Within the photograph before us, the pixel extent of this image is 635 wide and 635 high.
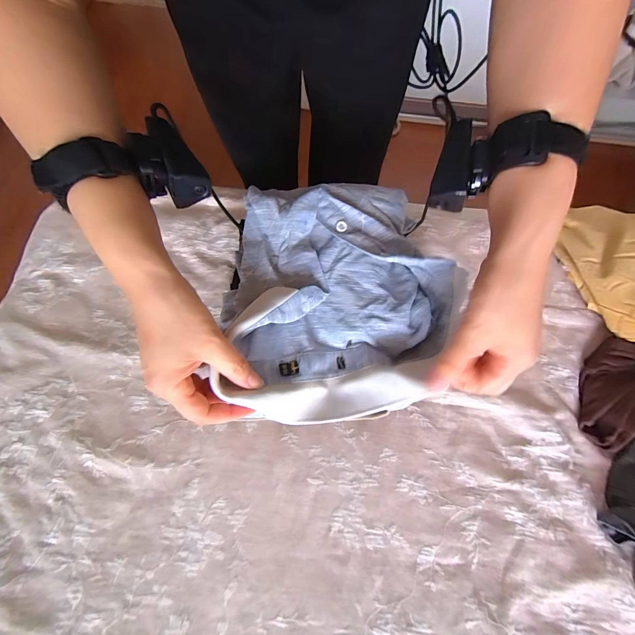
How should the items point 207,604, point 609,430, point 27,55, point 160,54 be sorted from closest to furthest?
point 27,55 → point 207,604 → point 609,430 → point 160,54

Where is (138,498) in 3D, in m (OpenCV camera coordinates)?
(-0.200, 0.202, 0.350)

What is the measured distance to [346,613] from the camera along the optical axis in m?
0.315

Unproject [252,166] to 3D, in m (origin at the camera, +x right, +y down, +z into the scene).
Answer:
(-0.105, -0.245, 0.507)

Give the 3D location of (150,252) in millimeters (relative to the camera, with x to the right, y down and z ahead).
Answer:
(-114, -45, 214)

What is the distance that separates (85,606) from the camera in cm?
31.3

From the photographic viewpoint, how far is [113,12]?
36.5 centimetres

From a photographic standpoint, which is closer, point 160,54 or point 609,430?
point 609,430

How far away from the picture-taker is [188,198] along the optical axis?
24.9 cm

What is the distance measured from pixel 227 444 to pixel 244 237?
0.785 feet

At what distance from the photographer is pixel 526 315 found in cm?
21.8

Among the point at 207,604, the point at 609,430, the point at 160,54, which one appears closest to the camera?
the point at 207,604

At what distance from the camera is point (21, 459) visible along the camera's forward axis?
0.355 metres

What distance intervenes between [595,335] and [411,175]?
666 millimetres

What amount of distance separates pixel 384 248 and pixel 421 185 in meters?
0.705

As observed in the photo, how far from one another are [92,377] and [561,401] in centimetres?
58.4

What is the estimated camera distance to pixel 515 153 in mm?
223

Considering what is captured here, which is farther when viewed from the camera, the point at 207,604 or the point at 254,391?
the point at 207,604

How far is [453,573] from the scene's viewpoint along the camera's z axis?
32.9cm

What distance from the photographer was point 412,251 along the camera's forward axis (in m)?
0.320

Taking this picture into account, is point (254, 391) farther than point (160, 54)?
No

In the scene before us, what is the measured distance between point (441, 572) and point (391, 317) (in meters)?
0.277

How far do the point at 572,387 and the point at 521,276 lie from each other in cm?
29.0
